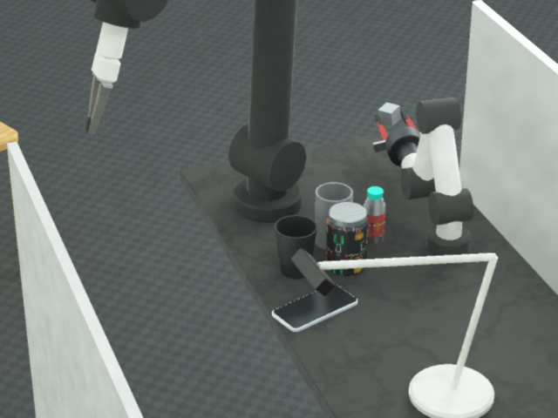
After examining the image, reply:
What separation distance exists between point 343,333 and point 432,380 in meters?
0.216

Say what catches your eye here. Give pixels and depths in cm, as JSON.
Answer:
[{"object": "cup", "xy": [293, 239], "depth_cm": 277.4}, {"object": "phone", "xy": [314, 308], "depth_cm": 273.9}]

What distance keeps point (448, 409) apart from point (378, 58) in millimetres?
3104

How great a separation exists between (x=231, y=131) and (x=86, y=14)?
1.111m

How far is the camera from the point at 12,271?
13.997 feet

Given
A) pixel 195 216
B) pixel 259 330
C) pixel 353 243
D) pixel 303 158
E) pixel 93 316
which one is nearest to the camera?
pixel 93 316

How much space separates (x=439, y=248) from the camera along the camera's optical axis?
2885 millimetres

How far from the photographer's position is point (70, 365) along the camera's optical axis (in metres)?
2.761

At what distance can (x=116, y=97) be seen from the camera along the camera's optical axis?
5.187m

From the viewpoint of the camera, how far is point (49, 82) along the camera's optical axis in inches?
207.93

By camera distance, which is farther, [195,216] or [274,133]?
[195,216]

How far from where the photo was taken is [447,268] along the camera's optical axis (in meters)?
2.867

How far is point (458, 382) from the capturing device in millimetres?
2516

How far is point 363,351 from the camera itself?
2.643 metres

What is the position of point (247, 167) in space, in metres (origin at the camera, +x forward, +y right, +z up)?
(2.976, -0.064, 0.083)

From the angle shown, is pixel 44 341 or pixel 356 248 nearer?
pixel 356 248

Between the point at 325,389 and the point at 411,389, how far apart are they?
148 mm

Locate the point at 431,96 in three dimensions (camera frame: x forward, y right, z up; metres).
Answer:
(5.200, 0.532, 0.394)
